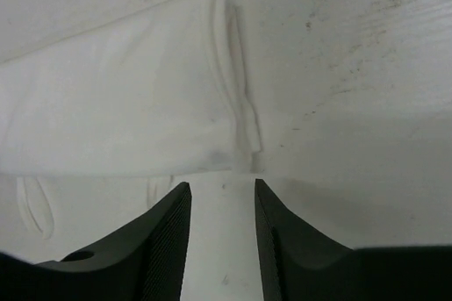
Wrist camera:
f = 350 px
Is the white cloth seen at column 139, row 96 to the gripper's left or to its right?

left

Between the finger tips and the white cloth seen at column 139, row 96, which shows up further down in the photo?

the finger tips

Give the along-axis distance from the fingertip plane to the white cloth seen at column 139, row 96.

3.3 inches

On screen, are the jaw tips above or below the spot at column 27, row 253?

above

